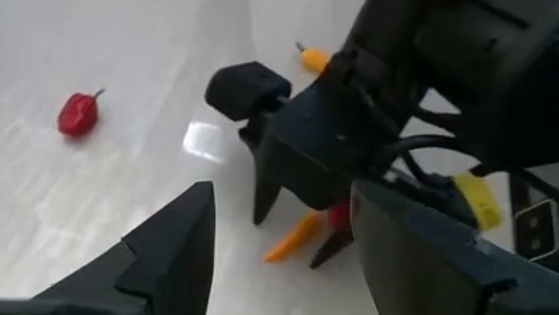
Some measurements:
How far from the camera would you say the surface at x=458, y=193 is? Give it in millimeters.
The depth is 288 millimeters.
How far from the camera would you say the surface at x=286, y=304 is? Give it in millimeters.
The depth is 324 millimeters.
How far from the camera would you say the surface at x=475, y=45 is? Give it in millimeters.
The depth is 192 millimeters.
